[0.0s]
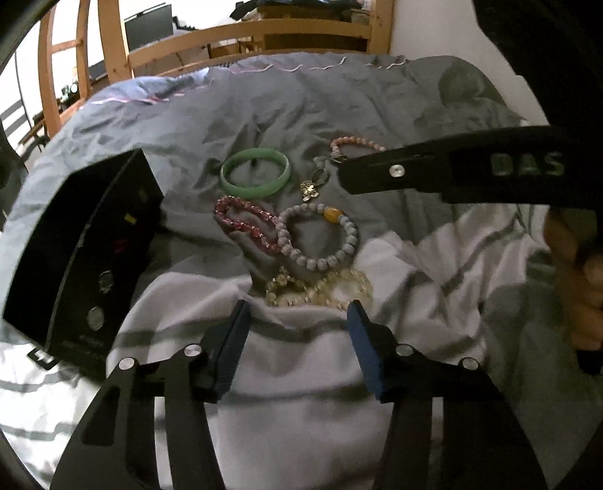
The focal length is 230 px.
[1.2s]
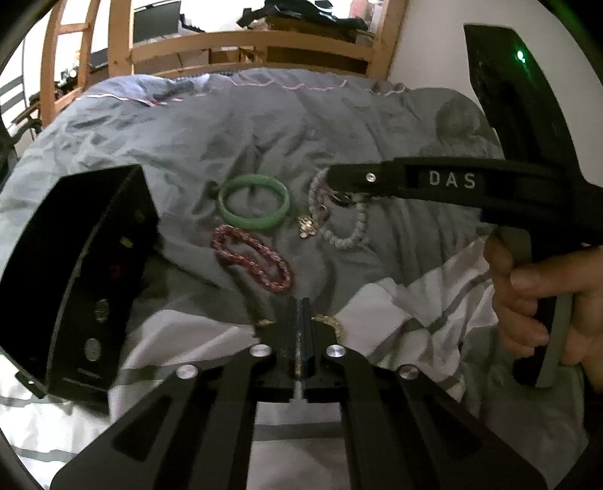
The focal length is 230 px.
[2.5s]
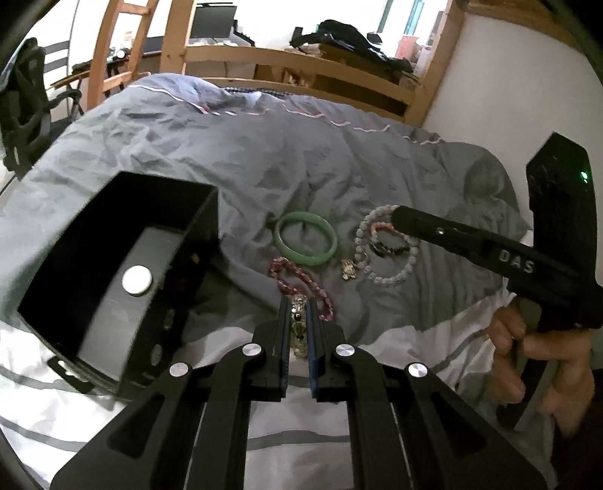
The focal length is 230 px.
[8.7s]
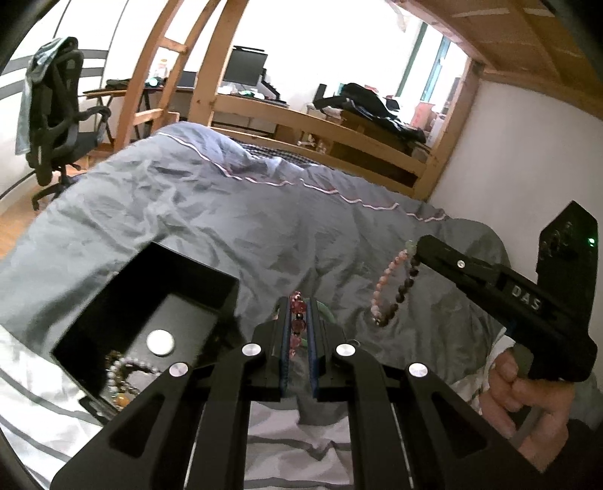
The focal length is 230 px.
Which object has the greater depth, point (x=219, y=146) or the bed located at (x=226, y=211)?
Point (x=219, y=146).
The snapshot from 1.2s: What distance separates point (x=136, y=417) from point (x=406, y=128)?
~46.1cm.
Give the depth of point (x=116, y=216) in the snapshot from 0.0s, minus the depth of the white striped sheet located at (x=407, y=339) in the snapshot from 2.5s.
-5.2cm.
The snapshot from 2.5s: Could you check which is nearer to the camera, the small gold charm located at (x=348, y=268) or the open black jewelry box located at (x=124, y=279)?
The open black jewelry box.
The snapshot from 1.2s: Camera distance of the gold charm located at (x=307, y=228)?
~22.3cm.
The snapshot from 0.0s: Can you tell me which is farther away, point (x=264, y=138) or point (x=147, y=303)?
Point (x=264, y=138).
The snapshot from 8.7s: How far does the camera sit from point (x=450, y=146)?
~88.4cm.
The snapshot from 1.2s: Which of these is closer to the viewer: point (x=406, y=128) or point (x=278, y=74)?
Point (x=406, y=128).
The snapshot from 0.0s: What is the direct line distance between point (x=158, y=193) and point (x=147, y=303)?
~11.9cm.
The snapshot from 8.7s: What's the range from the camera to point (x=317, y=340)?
~8.6cm.
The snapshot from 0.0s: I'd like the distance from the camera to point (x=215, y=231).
~15.9cm.
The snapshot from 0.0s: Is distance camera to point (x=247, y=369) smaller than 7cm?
No.
